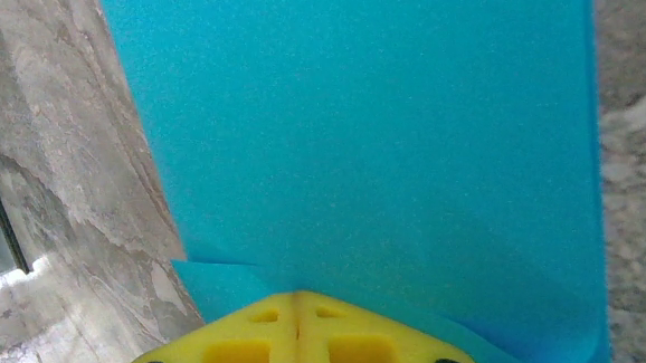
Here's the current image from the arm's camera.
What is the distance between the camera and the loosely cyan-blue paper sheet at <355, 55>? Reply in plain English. Seen from the camera, the loosely cyan-blue paper sheet at <355, 55> lies at a depth of 0.061 m.
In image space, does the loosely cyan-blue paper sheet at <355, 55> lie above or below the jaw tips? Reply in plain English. The loosely cyan-blue paper sheet at <355, 55> appears above the jaw tips in the photo.
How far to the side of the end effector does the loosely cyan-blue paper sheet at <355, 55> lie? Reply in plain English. For the fingers to line up with the loosely cyan-blue paper sheet at <355, 55>, the hand should shift 0.007 m to the right.
